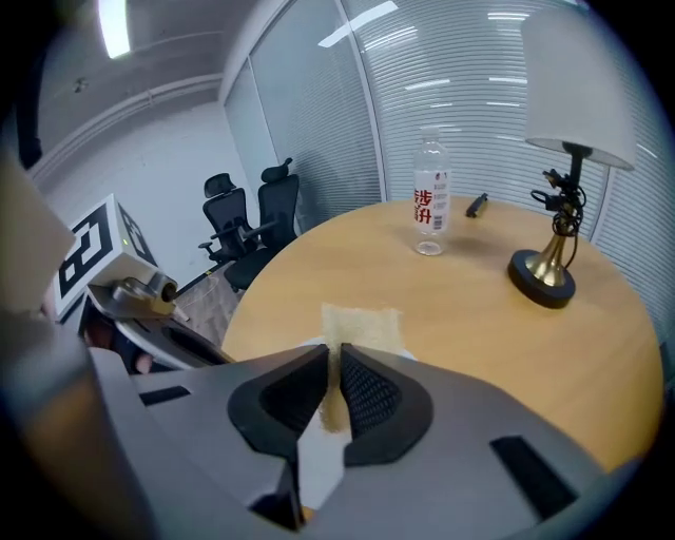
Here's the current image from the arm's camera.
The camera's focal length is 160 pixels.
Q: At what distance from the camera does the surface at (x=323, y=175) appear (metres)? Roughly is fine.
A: 1.14 metres.
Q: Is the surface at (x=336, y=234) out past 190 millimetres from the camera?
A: Yes.
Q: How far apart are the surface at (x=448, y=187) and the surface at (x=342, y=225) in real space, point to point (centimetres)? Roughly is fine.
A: 37 centimetres.
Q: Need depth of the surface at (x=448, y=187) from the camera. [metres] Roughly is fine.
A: 0.21 metres.
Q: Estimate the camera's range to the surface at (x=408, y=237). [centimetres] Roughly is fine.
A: 37 centimetres.
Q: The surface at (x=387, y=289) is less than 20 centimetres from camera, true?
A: No.
